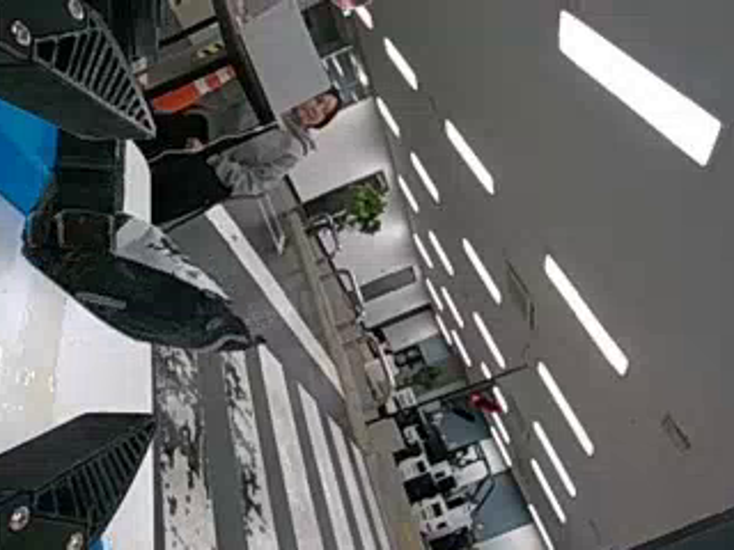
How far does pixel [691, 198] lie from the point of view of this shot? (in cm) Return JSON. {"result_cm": 278.4}
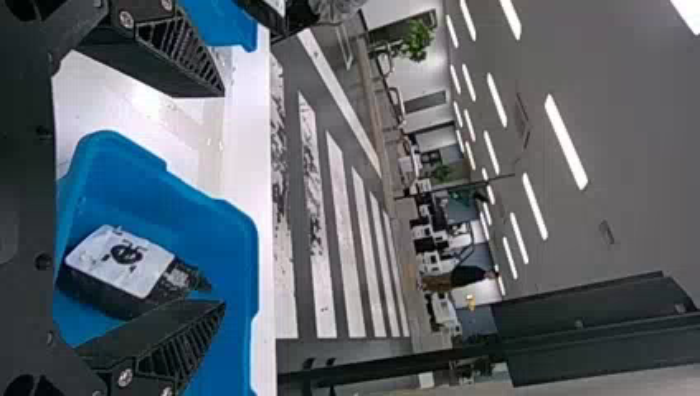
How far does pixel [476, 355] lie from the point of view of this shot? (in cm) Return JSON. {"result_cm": 144.6}
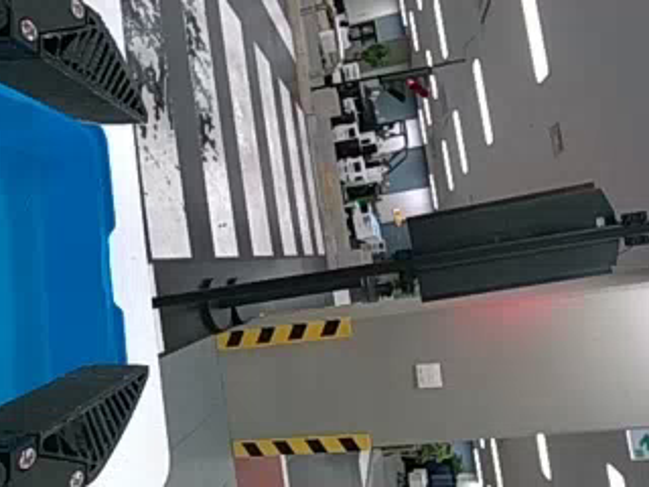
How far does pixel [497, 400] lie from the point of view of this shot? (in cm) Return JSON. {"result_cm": 229.2}
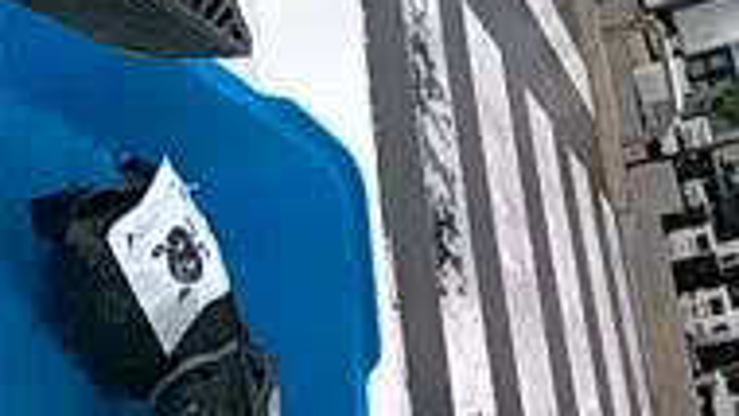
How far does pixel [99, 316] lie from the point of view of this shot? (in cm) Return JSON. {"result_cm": 34.5}
